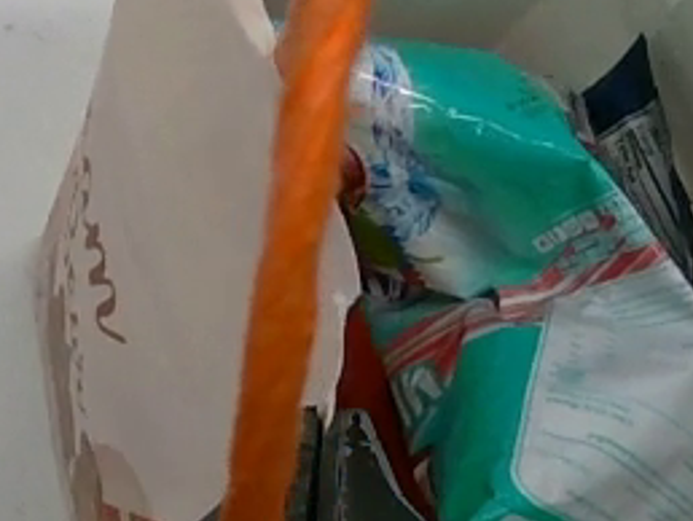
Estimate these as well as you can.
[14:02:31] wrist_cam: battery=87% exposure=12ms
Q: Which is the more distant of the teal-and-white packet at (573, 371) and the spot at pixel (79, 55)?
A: The spot at pixel (79, 55)
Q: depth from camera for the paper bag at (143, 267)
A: 0.192m
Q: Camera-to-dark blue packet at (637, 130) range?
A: 0.246m
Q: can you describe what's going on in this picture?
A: it's a close, slightly blurry look into a paper bag with an orange handle running down the front. inside there's a crumpled, shiny teal and white packet with red stripes, plus a few darker things tucked around it. some dark gripper parts poke in at the bottom.
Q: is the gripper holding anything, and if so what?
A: can't tell for sure from this view
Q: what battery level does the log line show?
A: the log shows the battery at 87%.
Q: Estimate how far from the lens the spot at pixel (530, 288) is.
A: 0.189m
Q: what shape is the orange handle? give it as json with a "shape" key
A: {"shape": "long narrow strip"}
